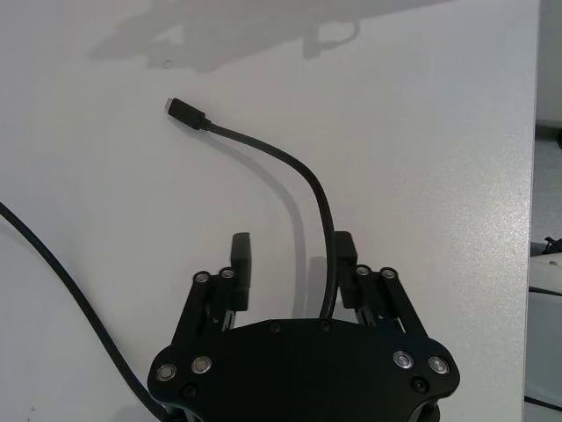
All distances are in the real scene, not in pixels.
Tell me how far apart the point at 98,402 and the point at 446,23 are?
1.132 feet

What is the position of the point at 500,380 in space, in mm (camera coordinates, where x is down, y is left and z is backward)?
(80, -105, -163)

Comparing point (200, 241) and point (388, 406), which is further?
point (200, 241)

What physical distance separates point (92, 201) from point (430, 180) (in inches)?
8.31

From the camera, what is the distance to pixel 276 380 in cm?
9.7

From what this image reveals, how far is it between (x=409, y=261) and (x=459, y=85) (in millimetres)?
139

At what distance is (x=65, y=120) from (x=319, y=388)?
0.25 metres

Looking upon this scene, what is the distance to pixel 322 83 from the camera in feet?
0.81

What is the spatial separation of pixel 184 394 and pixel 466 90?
25.2cm

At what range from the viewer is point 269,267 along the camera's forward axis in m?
0.19

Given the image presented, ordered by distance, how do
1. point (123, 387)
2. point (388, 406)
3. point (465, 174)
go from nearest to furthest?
1. point (388, 406)
2. point (123, 387)
3. point (465, 174)

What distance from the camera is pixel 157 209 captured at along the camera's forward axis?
0.688 ft

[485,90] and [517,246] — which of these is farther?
[485,90]

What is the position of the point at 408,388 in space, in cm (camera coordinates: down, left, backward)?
(4.8, -3.5, -9.5)

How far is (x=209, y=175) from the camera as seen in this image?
8.57 inches

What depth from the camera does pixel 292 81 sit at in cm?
24.8

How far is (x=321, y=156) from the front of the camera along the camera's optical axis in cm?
21.9

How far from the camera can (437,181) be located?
0.21 m

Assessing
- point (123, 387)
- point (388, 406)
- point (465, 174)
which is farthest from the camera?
point (465, 174)

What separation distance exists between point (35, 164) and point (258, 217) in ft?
0.54

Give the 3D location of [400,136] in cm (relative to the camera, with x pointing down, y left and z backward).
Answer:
(-4.9, -7.8, -22.4)

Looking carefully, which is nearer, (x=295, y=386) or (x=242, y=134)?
(x=295, y=386)

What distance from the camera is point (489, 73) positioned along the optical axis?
0.24 m
